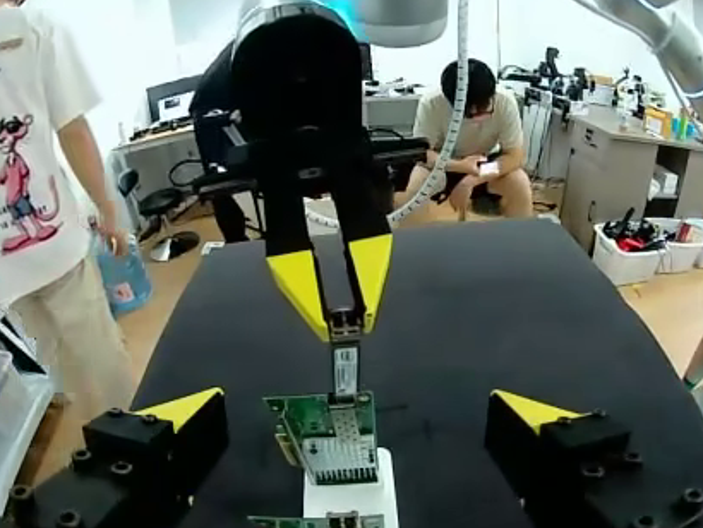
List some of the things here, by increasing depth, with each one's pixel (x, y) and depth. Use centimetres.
green circuit board: [335, 443], 22.7 cm
white storage bin: [619, 266], 145.9 cm
blue water jug: [127, 287], 168.5 cm
black office chair: [156, 208], 202.0 cm
computer monitor: [170, 102], 244.3 cm

